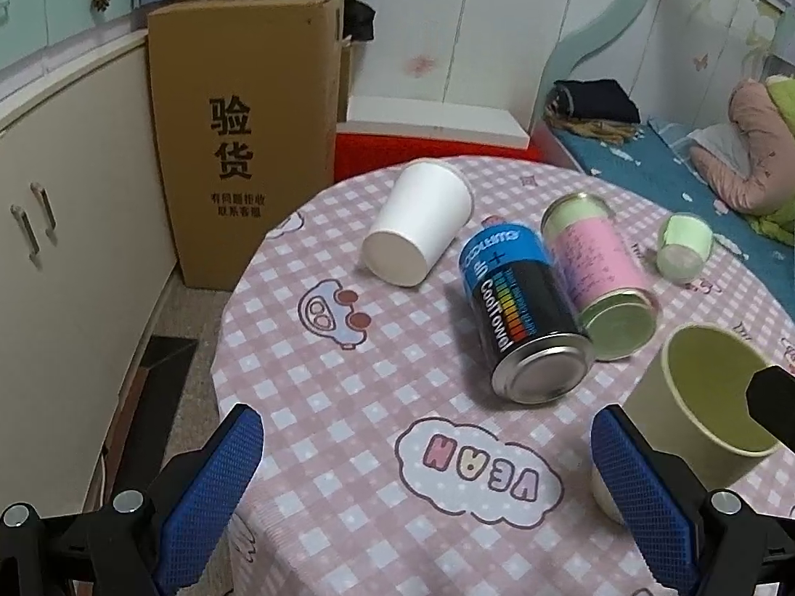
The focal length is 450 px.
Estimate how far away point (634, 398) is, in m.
0.188
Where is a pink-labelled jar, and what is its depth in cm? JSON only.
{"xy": [605, 282], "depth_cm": 27.8}
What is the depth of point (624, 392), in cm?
28.8
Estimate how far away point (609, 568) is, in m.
0.190
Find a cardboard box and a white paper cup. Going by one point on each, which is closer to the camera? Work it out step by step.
Cardboard box: pixel (242, 72), depth ≈ 84.7 cm
White paper cup: pixel (427, 206), depth ≈ 32.7 cm
Compare the depths: 32.7 < 84.7
Closer to the camera: white paper cup
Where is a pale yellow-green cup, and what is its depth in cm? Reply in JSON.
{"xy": [670, 413], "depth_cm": 15.8}
